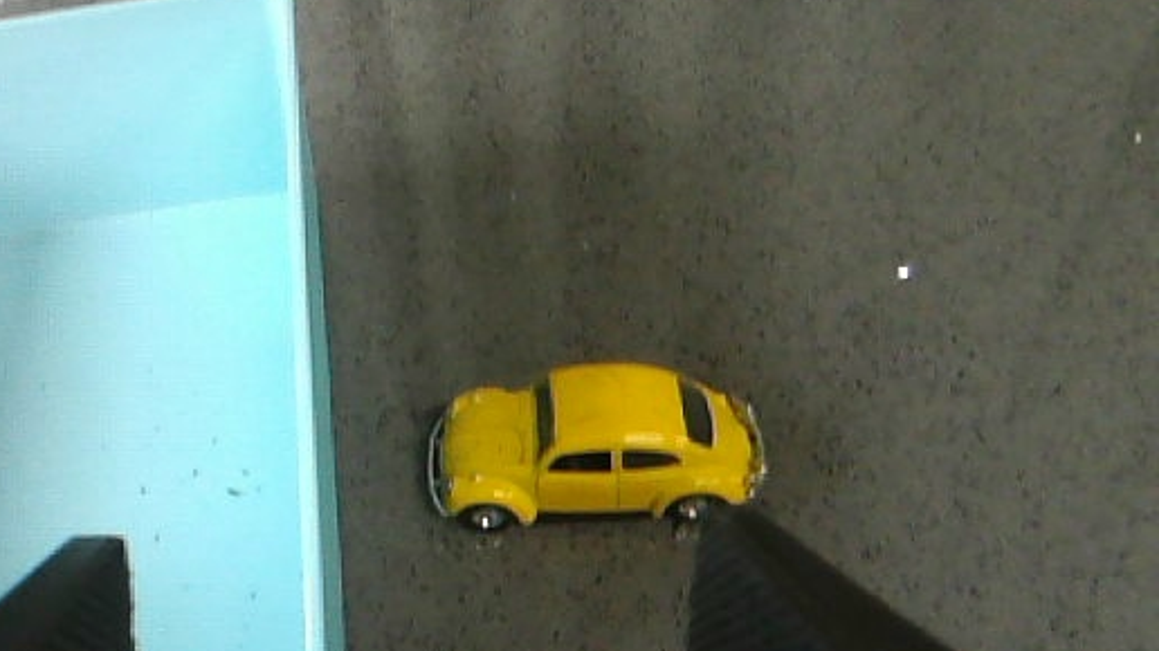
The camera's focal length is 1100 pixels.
Sweeping sideways from the photo's centre, which direction gets you to the blue box at (23,322) before you hit the edge, left or right?
Answer: Left
Where should a text box go to avoid covering the blue box at (23,322), right or left?
Answer: Right
